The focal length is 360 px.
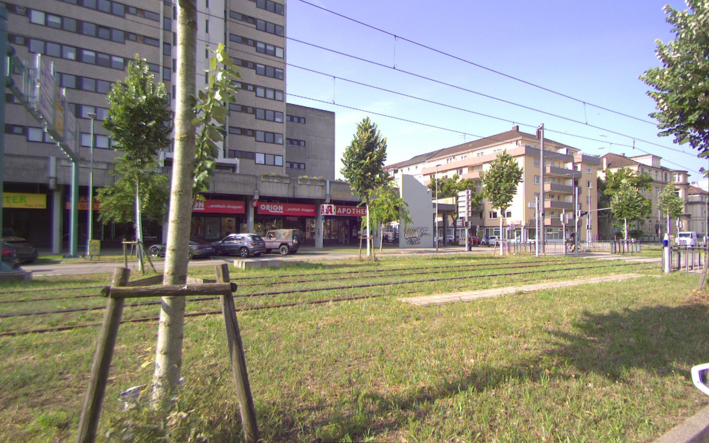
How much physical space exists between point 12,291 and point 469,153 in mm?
69268

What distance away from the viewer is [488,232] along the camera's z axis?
59.1 meters

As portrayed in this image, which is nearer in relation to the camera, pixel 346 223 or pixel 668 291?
pixel 668 291

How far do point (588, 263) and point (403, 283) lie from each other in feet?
35.5

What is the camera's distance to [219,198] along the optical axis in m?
32.7

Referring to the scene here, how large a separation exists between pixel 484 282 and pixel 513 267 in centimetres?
506

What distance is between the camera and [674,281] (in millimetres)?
9736

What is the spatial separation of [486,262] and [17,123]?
43617mm

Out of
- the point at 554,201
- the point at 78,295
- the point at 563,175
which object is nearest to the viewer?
the point at 78,295

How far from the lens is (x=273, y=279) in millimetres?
9971

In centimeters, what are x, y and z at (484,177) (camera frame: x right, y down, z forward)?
(811, -286, 2320)

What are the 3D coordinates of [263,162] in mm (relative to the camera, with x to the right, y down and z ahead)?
(-11996, -7523, 46516)

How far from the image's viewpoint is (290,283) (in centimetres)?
951

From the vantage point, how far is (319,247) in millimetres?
34498

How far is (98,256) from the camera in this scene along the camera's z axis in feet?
74.4

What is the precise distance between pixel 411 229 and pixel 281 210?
1561cm

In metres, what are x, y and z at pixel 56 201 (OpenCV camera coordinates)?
(-22.20, -1.60, 26.85)

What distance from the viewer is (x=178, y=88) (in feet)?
7.23

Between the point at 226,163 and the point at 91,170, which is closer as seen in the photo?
the point at 91,170

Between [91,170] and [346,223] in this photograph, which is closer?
[91,170]

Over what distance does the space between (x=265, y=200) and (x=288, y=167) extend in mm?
22480

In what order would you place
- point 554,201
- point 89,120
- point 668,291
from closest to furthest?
point 668,291
point 89,120
point 554,201

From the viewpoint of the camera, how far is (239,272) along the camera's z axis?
11593 millimetres
